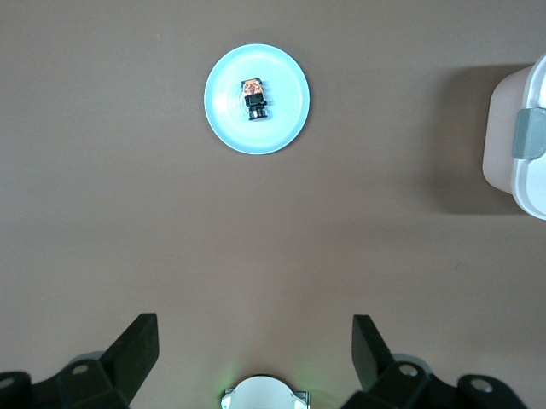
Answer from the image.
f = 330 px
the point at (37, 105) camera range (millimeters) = 625
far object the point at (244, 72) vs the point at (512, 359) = point at (512, 359)
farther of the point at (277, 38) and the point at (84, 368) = point at (277, 38)
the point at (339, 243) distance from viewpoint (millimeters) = 641
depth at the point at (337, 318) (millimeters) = 679
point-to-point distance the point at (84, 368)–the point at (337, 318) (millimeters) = 628
